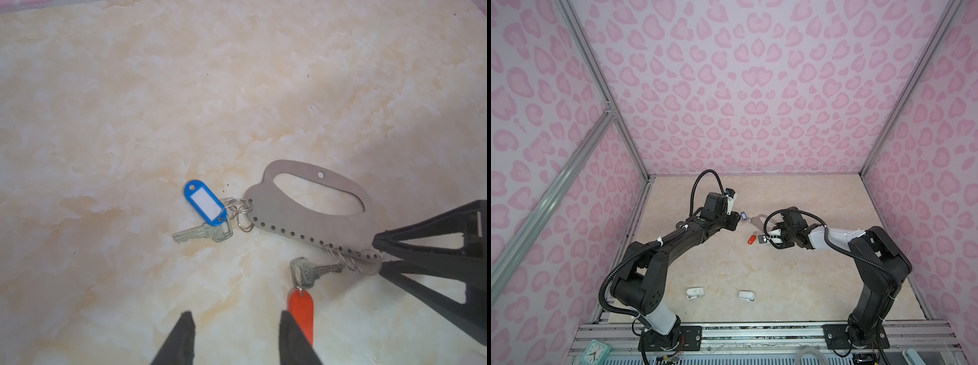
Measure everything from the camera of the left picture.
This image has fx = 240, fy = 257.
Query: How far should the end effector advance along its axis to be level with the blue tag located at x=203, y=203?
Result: Approx. 13.1 centimetres.
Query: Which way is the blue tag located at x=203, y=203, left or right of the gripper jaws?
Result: Looks like left.
